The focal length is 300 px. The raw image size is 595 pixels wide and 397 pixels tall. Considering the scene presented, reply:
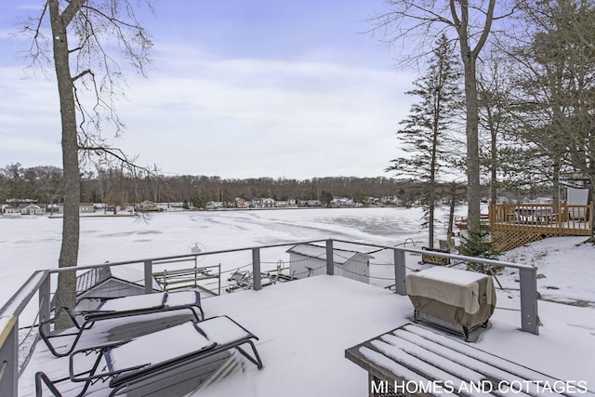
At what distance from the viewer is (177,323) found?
118 inches

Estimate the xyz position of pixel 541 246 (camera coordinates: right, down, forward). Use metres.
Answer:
(7.10, 1.41, 8.76)

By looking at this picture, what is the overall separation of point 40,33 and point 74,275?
199 inches

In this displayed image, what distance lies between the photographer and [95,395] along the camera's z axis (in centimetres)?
201

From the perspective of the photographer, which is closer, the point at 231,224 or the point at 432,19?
the point at 432,19

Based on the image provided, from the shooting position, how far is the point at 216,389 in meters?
2.08

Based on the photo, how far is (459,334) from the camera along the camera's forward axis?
276 cm

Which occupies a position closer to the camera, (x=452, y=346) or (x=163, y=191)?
(x=452, y=346)

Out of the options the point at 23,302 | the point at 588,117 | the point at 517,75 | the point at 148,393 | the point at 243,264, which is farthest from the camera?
the point at 243,264

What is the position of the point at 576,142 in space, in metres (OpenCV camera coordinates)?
(5.97, -1.19, 6.43)

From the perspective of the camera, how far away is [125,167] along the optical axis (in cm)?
704

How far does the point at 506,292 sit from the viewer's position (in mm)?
5863

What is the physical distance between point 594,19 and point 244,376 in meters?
8.74

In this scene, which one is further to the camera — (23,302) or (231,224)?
(231,224)

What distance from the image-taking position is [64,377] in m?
2.22

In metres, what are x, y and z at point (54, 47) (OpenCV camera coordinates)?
(-4.88, -3.02, 6.04)

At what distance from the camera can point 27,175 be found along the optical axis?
6178 centimetres

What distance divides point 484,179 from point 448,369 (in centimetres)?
1224

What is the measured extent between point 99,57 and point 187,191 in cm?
7469

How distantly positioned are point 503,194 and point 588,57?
738 cm

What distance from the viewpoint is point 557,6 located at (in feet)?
21.2

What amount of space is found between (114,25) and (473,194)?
9683 mm

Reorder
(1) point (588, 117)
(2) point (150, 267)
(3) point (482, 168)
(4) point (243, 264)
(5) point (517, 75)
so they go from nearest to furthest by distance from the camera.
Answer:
(2) point (150, 267) < (1) point (588, 117) < (5) point (517, 75) < (3) point (482, 168) < (4) point (243, 264)
